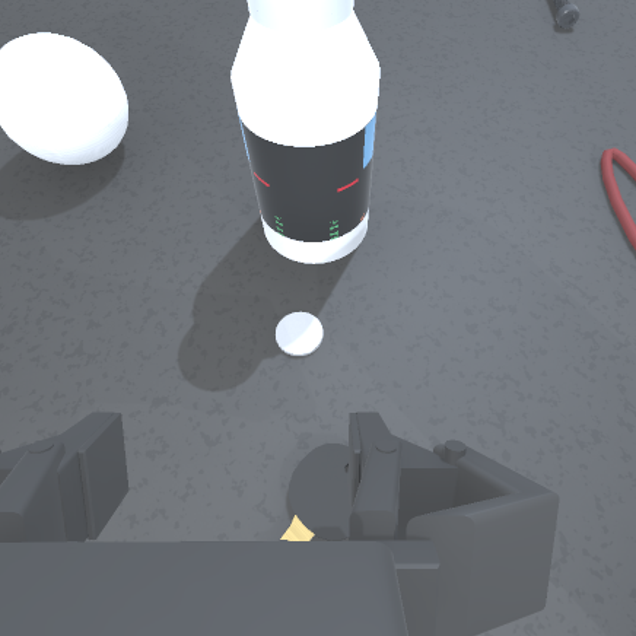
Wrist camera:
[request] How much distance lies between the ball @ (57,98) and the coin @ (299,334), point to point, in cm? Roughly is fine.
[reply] About 14 cm.
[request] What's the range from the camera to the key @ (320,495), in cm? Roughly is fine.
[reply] 14 cm.
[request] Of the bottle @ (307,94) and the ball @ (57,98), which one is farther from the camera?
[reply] The ball is the farther one.
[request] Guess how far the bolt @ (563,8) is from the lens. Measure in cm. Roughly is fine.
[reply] The camera is 27 cm from the bolt @ (563,8).
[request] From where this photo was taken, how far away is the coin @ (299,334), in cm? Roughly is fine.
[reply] 17 cm, roughly.
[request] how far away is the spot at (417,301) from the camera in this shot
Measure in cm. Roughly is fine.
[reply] 18 cm or so.
